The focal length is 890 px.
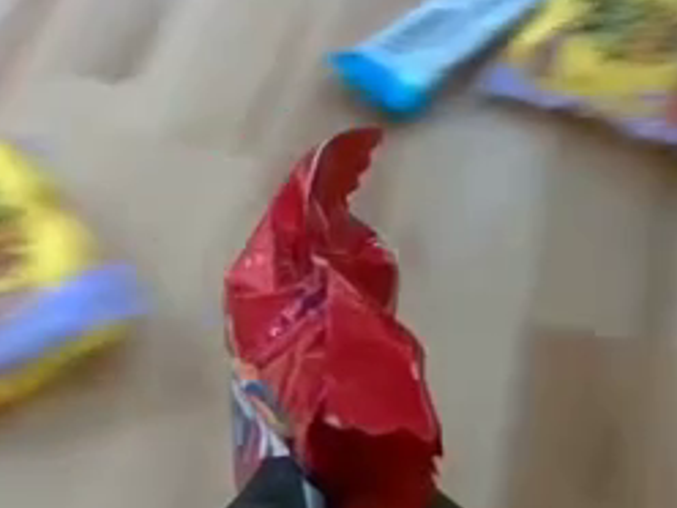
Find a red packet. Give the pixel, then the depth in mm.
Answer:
[323, 361], 93 mm

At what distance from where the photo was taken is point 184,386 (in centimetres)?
22.6

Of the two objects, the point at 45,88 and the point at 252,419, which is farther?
the point at 45,88

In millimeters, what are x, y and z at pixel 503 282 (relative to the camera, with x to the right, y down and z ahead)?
(46, 9, 255)

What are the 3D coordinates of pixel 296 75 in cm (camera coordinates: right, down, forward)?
(-1.5, -6.0, 30.7)

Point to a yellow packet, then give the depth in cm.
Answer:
(637, 55), 29.7 cm

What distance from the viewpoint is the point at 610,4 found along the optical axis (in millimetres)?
315

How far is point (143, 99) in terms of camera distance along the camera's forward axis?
296mm

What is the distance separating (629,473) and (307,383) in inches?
5.97

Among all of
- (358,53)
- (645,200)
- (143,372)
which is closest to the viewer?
(143,372)

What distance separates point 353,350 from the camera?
9.4 centimetres

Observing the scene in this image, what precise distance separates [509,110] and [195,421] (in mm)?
151

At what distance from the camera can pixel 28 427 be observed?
215 millimetres

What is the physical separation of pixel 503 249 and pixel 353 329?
0.566 feet

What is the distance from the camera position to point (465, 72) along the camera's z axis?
312 millimetres

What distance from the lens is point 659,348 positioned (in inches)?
9.61

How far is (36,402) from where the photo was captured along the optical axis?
22.0 cm

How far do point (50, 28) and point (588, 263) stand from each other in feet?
0.657

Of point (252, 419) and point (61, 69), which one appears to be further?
point (61, 69)
